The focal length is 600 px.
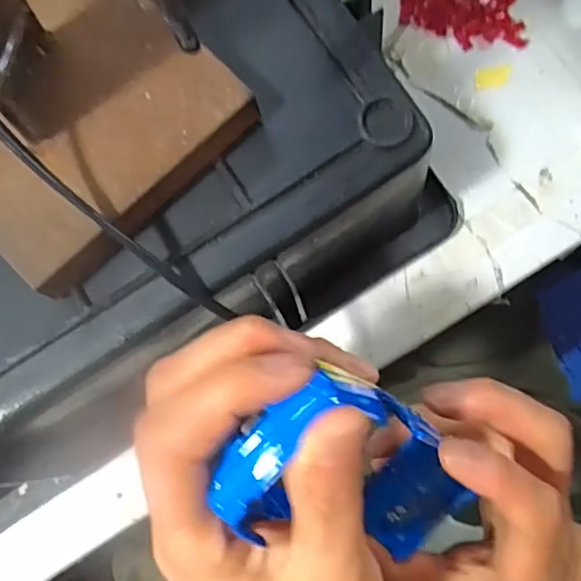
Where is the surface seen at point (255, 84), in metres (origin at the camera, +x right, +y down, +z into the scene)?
(-0.013, -0.077, 0.237)

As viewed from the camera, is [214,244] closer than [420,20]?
Yes

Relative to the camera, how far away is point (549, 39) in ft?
1.075

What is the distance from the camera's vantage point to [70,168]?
0.216 m

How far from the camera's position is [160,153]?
21.5cm

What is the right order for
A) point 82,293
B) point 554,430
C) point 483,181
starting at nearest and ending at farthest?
point 554,430
point 82,293
point 483,181

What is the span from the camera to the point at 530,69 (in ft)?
1.065

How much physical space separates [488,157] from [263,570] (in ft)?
0.788

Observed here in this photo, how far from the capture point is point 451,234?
30.9 cm

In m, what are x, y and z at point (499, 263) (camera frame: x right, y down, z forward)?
(0.106, -0.013, 0.304)

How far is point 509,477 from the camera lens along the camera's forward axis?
18.3cm

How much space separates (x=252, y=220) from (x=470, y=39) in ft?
0.606

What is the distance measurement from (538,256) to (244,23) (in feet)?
0.581

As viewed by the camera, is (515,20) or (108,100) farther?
(515,20)

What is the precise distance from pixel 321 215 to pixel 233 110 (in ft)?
0.154

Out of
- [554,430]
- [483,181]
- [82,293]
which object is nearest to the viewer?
[554,430]

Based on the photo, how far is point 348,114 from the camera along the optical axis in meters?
0.228

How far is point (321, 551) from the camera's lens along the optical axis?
5.91 inches

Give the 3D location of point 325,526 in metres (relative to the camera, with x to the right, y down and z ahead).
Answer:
(0.009, 0.060, 0.147)

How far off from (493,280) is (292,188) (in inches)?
5.22

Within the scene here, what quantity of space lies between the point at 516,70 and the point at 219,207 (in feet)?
0.638

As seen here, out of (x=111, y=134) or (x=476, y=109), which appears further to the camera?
(x=476, y=109)

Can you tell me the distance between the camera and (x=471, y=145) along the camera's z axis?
0.318m
